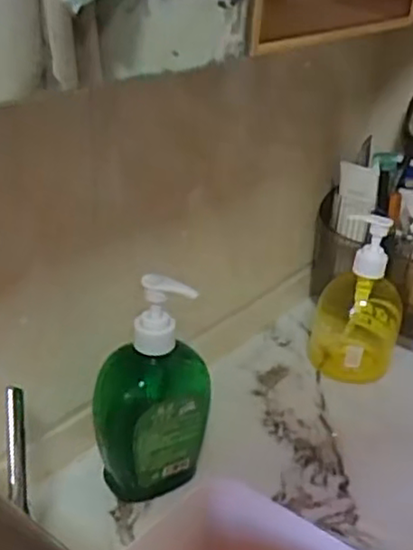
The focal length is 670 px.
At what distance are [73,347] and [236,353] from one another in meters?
0.244

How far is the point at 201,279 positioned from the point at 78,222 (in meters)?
0.187

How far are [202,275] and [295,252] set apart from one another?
18.1cm

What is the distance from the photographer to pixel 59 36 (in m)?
0.959

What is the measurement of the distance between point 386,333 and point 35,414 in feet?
1.279

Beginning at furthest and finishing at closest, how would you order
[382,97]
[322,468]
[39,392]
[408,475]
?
[382,97] > [408,475] > [322,468] > [39,392]

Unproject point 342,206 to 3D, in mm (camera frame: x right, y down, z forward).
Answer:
(149, -75, 749)

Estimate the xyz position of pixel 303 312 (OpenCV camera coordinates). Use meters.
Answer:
(0.116, 0.046, 0.804)

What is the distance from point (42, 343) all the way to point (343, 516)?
0.275m

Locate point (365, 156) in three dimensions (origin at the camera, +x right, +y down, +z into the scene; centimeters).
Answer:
(17.0, -12.6, 73.1)

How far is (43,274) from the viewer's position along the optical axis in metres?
0.459

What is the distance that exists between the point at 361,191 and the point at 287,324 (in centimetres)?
17.2

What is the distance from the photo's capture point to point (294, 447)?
596 mm

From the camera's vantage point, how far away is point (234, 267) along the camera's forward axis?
2.217 feet

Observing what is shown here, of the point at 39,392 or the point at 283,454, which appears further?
the point at 283,454

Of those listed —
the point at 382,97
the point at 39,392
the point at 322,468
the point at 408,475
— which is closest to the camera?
the point at 39,392

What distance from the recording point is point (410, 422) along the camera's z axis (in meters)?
0.655

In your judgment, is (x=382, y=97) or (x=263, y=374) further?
(x=382, y=97)

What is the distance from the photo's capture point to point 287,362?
0.709 metres

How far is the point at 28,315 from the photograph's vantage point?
0.465 meters

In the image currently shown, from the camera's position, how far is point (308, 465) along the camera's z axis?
0.575 meters

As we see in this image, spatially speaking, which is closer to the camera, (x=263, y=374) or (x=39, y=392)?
(x=39, y=392)

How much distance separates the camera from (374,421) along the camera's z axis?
0.659 metres
